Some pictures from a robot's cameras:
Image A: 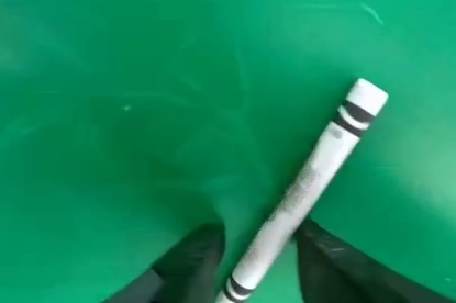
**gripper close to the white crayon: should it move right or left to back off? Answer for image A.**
left

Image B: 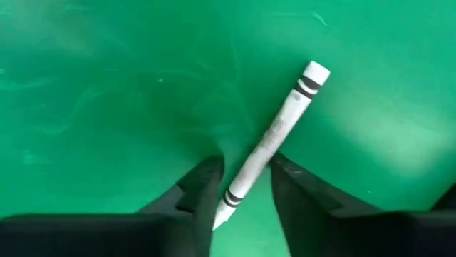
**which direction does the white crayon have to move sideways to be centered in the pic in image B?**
left

